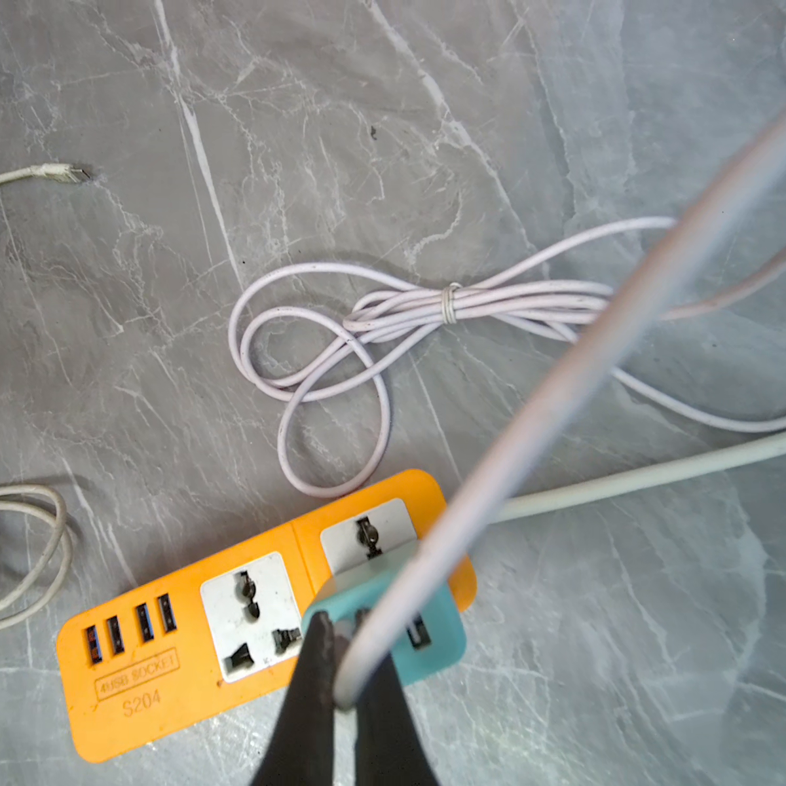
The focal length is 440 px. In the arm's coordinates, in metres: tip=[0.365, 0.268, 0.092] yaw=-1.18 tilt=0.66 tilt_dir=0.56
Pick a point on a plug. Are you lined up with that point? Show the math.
Plug: at (352, 593)
Where the gripper would land if lowered straight down: (358, 604)
Gap right in the picture ≈ -0.002 m
Gap up in the picture ≈ 0.003 m
Picture right, in the arm's axes = (cos(yaw), sin(yaw)) = (cos(-1.18), sin(-1.18)) = (0.381, -0.925)
Picture up, in the arm's axes = (-sin(yaw), cos(yaw)) = (0.925, 0.381)
Move = gap right × picture right + gap up × picture up = -0.002 × (0.381, -0.925) + 0.003 × (0.925, 0.381) = (0.002, 0.003) m
Goal = tip + move = (0.365, 0.268) + (0.002, 0.003) = (0.367, 0.271) m
Distance to move = √(0.002² + 0.003²) = 0.004 m
Lined up (within 0.02 m)? 0.004 < 0.02, so yes
